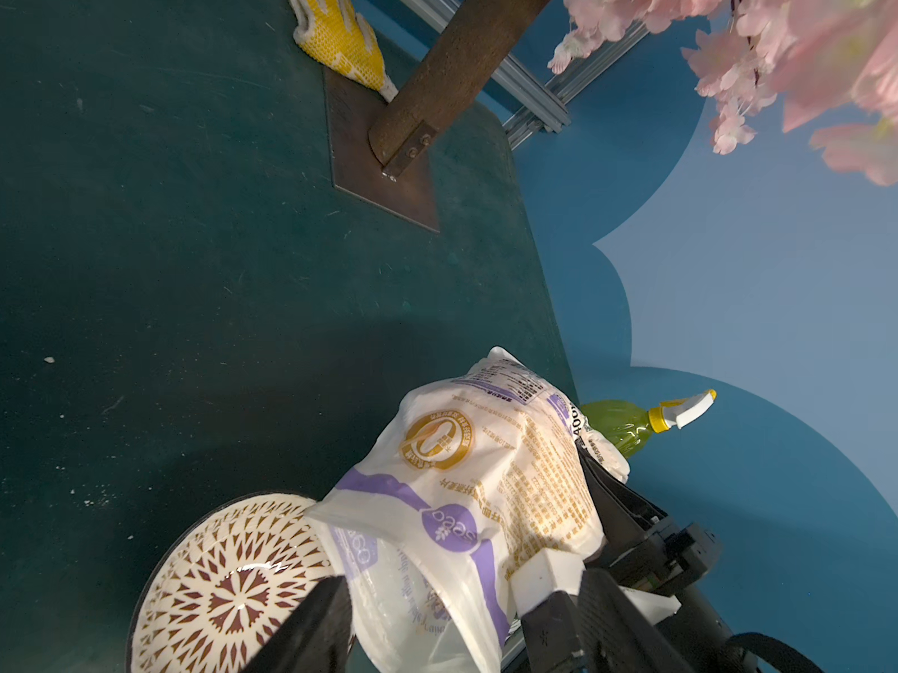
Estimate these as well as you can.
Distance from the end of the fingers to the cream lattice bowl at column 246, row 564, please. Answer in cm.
20.1 centimetres
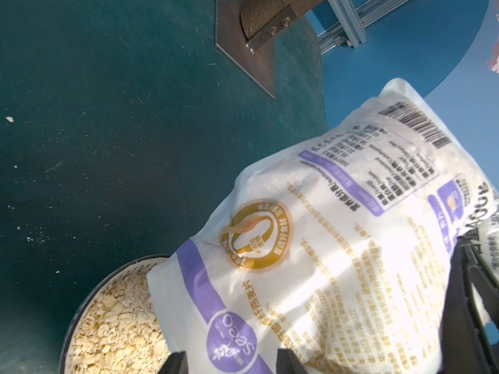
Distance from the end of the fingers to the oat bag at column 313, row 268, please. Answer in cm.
5.0 centimetres
